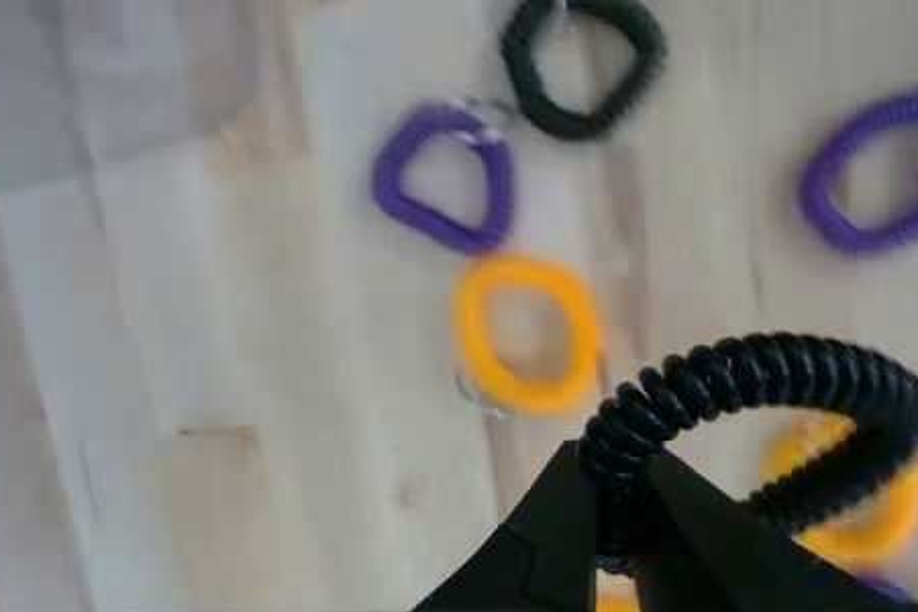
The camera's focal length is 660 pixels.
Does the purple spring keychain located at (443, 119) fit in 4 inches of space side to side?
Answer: Yes
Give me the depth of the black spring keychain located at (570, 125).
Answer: 21.4 centimetres
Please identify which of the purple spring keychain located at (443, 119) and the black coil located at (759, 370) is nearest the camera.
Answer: The black coil
